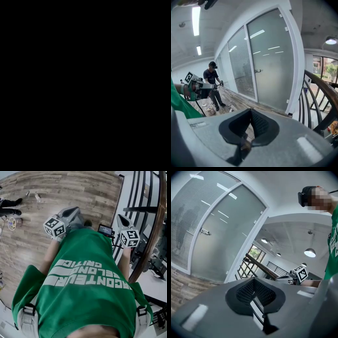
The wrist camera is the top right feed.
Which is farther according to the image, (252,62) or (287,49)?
(252,62)

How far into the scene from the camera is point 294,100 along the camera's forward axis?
80.4 cm

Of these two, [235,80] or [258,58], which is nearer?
[258,58]

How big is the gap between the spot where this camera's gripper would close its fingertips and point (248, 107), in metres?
1.488

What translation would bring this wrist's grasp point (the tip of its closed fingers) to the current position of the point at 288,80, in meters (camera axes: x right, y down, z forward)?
(0.651, -0.111, 0.721)

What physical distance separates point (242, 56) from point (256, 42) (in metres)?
0.557

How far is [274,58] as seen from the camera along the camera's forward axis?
2.789ft

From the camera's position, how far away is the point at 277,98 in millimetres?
1095

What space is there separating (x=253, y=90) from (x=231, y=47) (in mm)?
1722

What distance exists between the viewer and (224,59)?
6.998 feet

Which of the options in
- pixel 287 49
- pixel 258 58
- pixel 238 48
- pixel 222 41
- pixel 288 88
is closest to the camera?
pixel 287 49

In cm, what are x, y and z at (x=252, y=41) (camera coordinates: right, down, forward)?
(-3.5, -99.4, 98.3)

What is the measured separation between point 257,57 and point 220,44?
253.0 cm

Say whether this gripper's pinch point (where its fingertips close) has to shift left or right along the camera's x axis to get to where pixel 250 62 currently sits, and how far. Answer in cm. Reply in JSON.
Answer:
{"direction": "left", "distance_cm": 9.4}

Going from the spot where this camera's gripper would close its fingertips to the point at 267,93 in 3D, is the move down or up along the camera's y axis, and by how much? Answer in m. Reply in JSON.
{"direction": "down", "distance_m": 0.194}

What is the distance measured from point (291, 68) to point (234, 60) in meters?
1.741

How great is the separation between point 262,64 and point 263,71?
0.169m

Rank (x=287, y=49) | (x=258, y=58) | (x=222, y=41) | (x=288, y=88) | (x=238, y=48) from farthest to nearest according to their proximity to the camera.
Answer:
1. (x=222, y=41)
2. (x=238, y=48)
3. (x=258, y=58)
4. (x=288, y=88)
5. (x=287, y=49)

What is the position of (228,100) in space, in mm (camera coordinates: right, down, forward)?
(-1055, 720, 1811)

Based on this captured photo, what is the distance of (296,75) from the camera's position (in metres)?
0.690

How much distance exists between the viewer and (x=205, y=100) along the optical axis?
6.192 ft

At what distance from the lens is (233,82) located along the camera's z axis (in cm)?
222.1

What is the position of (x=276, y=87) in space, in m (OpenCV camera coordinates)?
(0.483, 0.080, 1.030)

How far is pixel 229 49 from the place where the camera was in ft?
5.173

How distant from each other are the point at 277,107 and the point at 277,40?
1.472 metres

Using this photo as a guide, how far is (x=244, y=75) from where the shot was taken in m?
1.548
